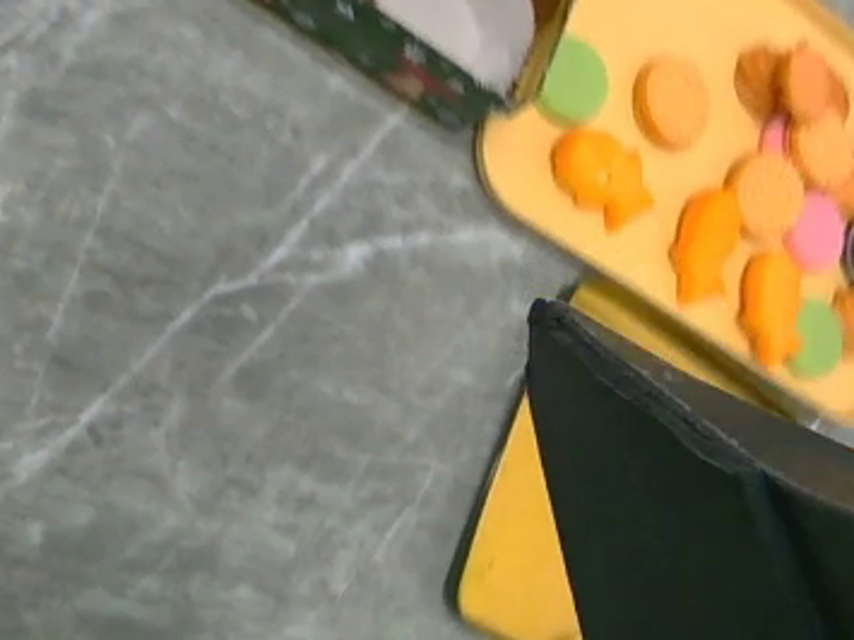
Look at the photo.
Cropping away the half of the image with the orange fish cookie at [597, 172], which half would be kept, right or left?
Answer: Left
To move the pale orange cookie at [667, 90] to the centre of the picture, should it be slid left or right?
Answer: Left
